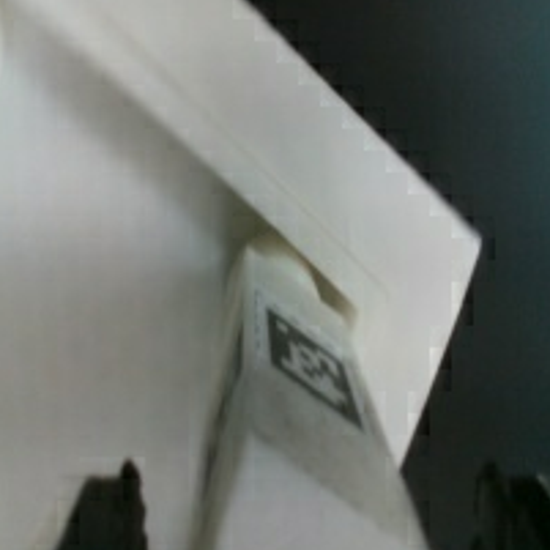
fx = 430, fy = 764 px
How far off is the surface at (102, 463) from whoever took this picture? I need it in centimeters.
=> 16.0 cm
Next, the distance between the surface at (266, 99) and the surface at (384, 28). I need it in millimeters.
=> 51 mm
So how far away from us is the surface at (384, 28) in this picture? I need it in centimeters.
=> 14.5 cm
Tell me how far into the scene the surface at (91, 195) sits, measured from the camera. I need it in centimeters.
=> 14.6 cm
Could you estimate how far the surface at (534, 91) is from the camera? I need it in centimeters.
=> 14.9 cm
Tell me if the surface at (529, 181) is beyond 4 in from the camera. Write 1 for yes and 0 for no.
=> 1
